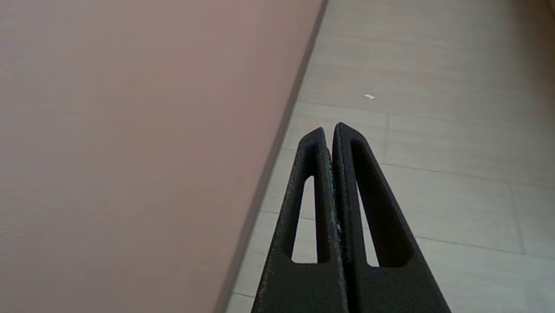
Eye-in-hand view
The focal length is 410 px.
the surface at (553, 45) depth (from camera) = 51.3in.
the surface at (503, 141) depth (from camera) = 40.0in.
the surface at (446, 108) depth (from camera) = 43.8in.
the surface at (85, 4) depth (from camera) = 11.2in.
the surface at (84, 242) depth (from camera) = 12.7in.
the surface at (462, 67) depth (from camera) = 48.7in.
